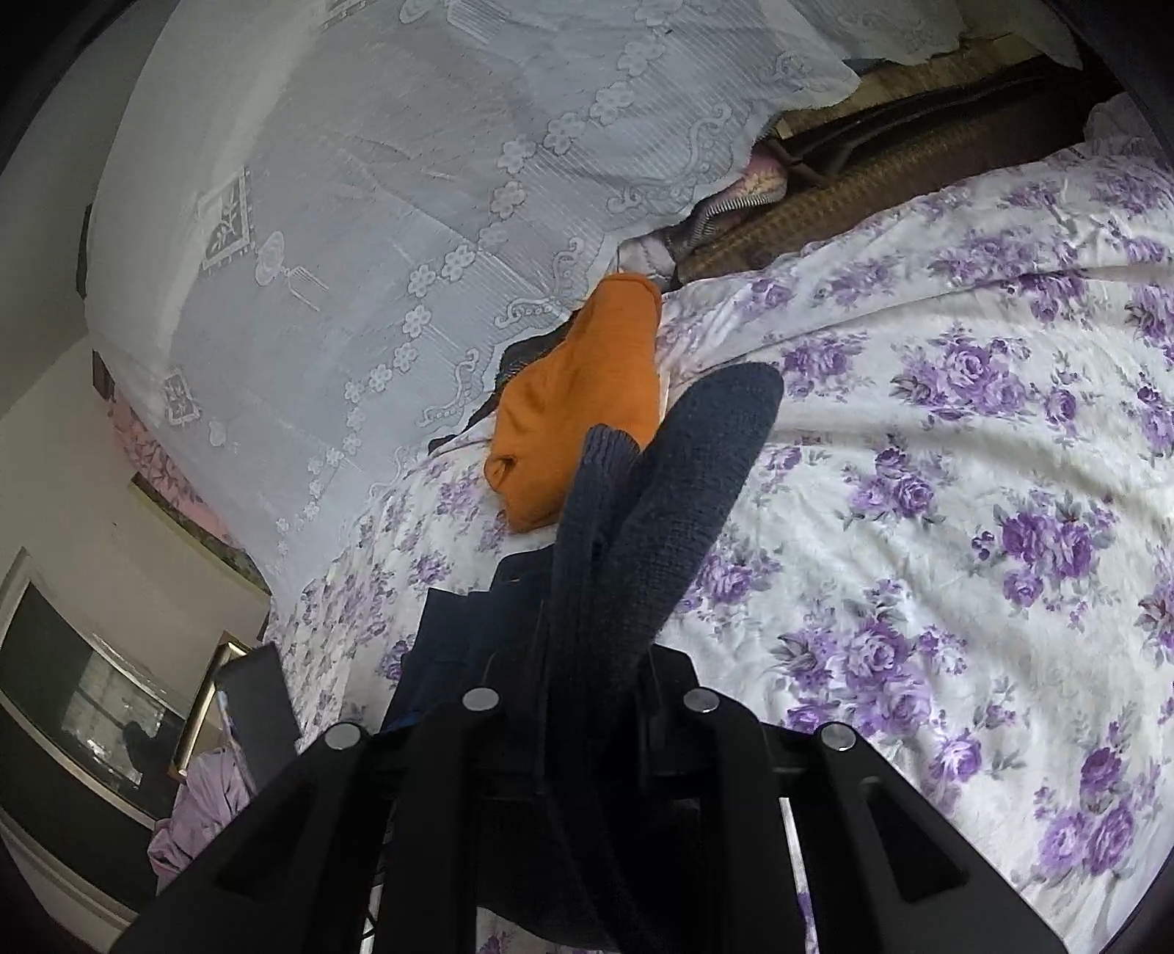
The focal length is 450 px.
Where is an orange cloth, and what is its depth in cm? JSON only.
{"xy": [601, 376], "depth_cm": 30.0}
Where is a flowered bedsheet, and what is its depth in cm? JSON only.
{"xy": [939, 564], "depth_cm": 13.9}
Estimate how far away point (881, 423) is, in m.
0.19
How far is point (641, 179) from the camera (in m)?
0.38
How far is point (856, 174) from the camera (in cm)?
31.1
